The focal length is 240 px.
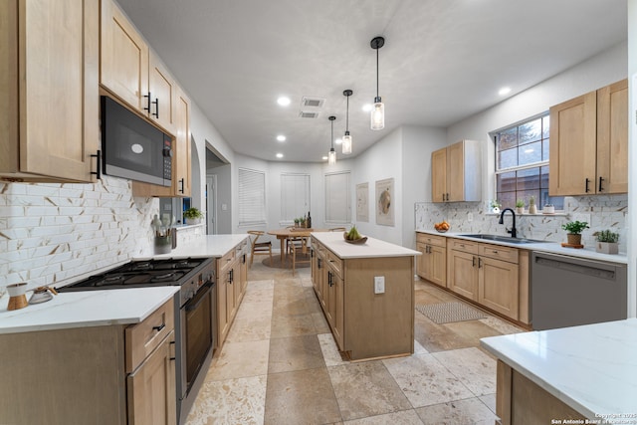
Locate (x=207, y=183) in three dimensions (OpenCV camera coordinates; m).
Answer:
(-2.58, -0.67, 5.63)

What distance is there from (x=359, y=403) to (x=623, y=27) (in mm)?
3531

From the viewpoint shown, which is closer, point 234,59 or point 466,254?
point 234,59

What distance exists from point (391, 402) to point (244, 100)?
350 cm

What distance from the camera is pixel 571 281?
212cm

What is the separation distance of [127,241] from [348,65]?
255 centimetres

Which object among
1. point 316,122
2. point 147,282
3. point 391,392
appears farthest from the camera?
point 316,122

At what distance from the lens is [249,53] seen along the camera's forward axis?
2.24 m

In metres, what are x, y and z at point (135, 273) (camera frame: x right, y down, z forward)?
(-1.19, 0.40, 1.58)

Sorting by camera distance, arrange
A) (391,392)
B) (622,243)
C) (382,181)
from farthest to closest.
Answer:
(382,181) > (622,243) > (391,392)

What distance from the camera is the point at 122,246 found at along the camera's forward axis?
6.13 ft

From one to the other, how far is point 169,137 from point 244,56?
42.1 inches

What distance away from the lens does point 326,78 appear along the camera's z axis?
2.67 metres

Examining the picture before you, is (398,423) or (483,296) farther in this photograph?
(483,296)

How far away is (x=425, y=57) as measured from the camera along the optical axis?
2.32m

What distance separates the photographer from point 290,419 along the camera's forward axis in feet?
4.80

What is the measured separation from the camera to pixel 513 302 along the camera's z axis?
2602 millimetres

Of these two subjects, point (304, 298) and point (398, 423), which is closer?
point (398, 423)

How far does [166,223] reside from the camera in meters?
2.38

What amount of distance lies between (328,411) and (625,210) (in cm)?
306

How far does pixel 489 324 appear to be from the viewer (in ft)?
8.66

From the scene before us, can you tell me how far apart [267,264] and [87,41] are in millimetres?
4845

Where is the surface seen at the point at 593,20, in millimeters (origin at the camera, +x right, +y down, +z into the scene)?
(2158, -1506, 1896)
